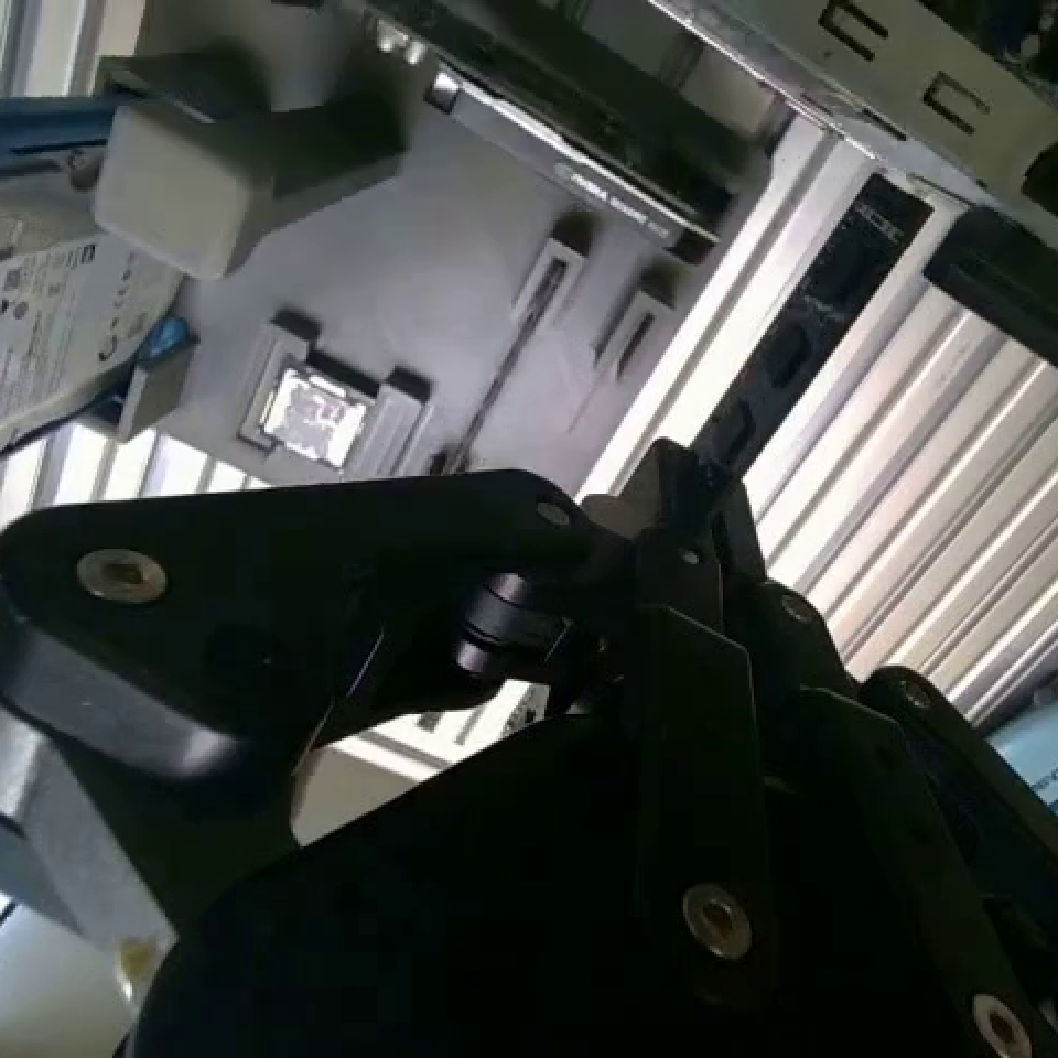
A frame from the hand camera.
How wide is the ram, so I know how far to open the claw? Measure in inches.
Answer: 0.4 inches
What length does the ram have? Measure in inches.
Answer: 2.0 inches
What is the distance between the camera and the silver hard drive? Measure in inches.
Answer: 9.4 inches
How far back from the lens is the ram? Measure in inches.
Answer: 5.2 inches
